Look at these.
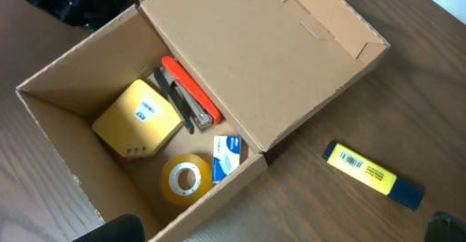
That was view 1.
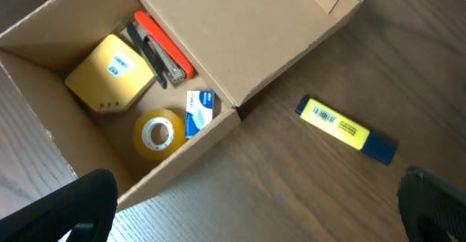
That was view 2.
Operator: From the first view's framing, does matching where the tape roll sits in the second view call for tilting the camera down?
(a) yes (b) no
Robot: (a) yes
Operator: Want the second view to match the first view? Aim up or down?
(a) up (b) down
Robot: (a) up
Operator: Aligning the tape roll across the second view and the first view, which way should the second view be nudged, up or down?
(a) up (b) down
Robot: (b) down
